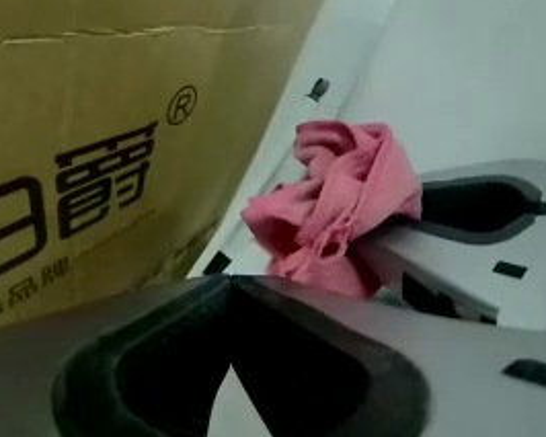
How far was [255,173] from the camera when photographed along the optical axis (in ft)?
1.54

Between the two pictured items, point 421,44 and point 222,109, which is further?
point 222,109

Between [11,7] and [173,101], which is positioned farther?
[173,101]

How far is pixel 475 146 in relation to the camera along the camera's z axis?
166 mm

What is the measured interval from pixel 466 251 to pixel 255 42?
23.1cm

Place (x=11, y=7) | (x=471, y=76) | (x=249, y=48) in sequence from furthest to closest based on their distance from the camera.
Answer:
1. (x=249, y=48)
2. (x=471, y=76)
3. (x=11, y=7)

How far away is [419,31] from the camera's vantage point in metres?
0.15

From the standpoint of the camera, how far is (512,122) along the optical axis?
0.491ft

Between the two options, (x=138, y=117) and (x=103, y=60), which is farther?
(x=138, y=117)

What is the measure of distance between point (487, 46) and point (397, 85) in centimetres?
5.5

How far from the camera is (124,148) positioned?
0.606 ft

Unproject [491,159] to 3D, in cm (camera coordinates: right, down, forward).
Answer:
(12.8, -2.7, 16.5)

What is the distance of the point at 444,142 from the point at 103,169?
21.1 cm

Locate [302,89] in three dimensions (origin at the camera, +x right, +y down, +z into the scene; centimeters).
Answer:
(4.4, -17.0, 39.1)

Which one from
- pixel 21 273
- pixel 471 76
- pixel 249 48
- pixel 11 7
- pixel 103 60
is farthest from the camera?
pixel 249 48

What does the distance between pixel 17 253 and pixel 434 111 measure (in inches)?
10.24

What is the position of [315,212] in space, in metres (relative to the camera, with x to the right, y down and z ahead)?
(0.018, -0.002, 0.136)

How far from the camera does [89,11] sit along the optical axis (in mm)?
96

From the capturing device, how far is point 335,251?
0.466ft

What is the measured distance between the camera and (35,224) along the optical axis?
6.11 inches

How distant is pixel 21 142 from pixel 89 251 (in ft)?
0.42

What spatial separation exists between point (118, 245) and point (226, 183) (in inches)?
7.53

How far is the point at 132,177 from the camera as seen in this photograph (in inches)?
8.41
